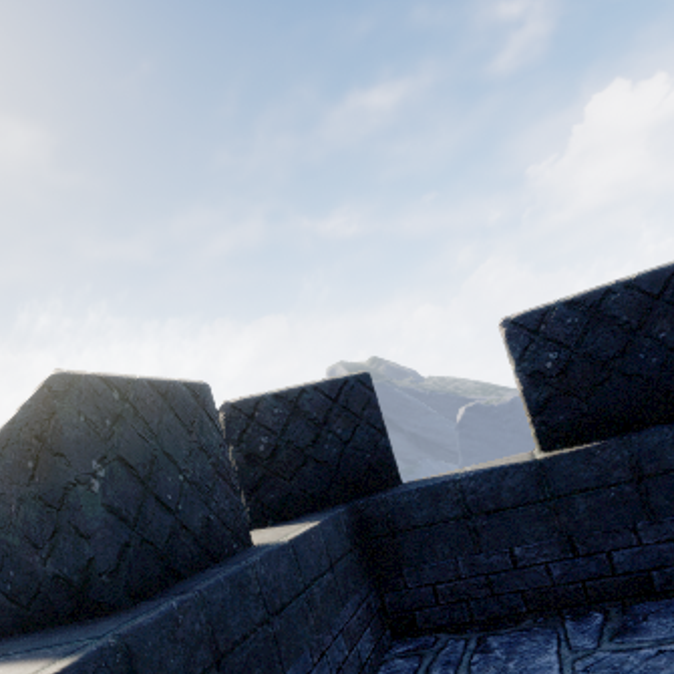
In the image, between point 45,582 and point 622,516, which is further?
point 622,516

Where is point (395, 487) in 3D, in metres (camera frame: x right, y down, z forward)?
(0.44, 1.23, 5.10)

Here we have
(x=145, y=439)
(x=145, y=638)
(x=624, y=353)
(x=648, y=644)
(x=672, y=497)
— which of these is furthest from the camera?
(x=624, y=353)

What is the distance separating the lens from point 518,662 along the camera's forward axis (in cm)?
355

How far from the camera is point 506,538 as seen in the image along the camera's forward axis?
14.3 feet

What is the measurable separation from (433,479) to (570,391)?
1109 mm

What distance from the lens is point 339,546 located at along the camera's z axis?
4011 millimetres

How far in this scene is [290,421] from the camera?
4.94 meters

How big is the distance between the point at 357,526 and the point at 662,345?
2.30 metres

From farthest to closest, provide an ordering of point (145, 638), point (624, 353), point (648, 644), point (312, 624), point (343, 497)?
point (343, 497)
point (624, 353)
point (648, 644)
point (312, 624)
point (145, 638)

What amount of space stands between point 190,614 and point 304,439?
2.79 metres

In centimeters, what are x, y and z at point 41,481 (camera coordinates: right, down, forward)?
(-118, 58, 236)

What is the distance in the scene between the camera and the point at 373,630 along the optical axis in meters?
4.13

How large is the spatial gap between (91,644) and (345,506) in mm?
2961

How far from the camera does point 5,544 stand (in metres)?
2.38

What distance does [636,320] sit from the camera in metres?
4.59

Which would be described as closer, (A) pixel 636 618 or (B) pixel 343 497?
(A) pixel 636 618

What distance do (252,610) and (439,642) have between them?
2.07m

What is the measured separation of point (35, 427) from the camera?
7.85 ft

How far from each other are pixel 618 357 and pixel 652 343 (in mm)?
209

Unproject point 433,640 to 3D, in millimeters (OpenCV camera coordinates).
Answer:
(650, 2093, 4263)

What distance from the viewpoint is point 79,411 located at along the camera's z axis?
2433 mm
